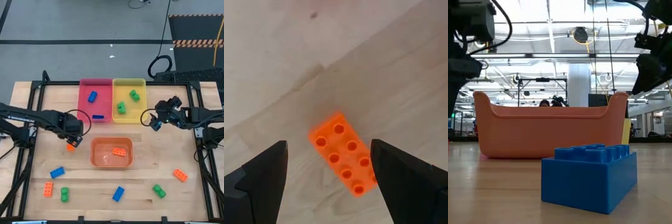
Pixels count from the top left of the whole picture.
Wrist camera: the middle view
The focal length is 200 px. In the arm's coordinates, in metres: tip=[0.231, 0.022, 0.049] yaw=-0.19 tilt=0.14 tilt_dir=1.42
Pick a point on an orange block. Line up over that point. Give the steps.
Orange block: pixel (344, 153)
Spot straight below the gripper: (325, 129)
Error right in the image ≈ 0.015 m
Error up in the image ≈ -0.019 m
Image right, in the arm's axes = (cos(yaw), sin(yaw)) = (cos(-0.19), sin(-0.19)) = (0.982, -0.189)
Image up, in the arm's axes = (-sin(yaw), cos(yaw)) = (0.189, 0.982)
Move = error right * image right + error up * image up = 0.015 * (0.982, -0.189) + (-0.019) * (0.189, 0.982) = (0.011, -0.021) m
New position = tip + move = (0.231, 0.022) + (0.011, -0.021) = (0.242, 0.001) m
Length of the move = sqrt(0.011^2 + (-0.021)^2) = 0.024 m
Lined up before the move (within 0.02 m)? 0.024 >= 0.02, so no
